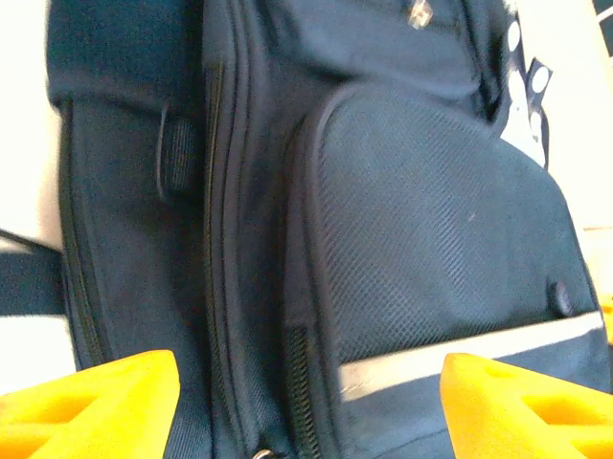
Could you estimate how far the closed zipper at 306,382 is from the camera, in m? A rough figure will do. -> The closed zipper at 306,382 appears at a camera distance of 0.12 metres.
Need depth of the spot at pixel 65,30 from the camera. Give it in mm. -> The distance from the camera to the spot at pixel 65,30 is 150 millimetres.
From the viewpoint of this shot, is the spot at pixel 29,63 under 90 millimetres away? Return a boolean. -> false
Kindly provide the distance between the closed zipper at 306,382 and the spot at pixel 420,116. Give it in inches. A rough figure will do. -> The actual distance between the closed zipper at 306,382 and the spot at pixel 420,116 is close to 5 inches.
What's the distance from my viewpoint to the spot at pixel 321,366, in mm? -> The camera is separated from the spot at pixel 321,366 by 117 millimetres.
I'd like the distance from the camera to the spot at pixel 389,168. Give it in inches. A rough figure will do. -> The z-distance from the camera to the spot at pixel 389,168 is 6 inches.
